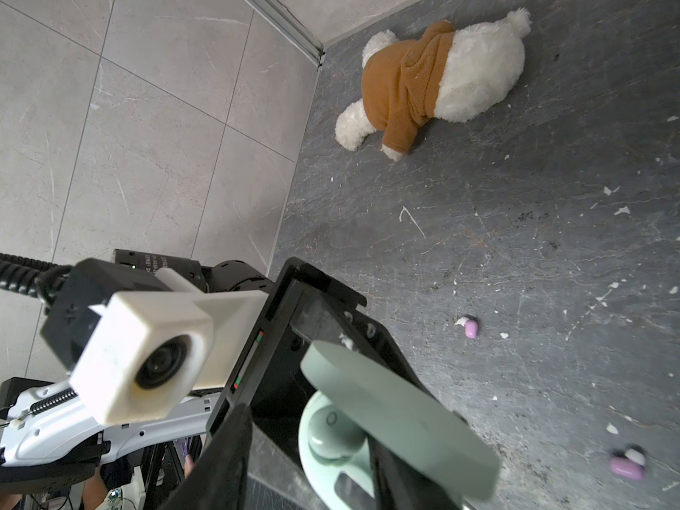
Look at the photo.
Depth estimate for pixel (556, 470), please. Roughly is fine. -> It's roughly 13 inches from the lens.
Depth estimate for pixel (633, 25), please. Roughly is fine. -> It's roughly 14 inches from the lens.
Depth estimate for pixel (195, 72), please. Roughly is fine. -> It's roughly 24 inches from the lens.
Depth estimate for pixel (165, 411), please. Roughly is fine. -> It's roughly 4 inches from the lens.
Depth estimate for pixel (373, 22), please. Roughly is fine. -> It's roughly 26 inches from the lens.
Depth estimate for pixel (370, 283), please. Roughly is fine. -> It's roughly 20 inches from the lens.
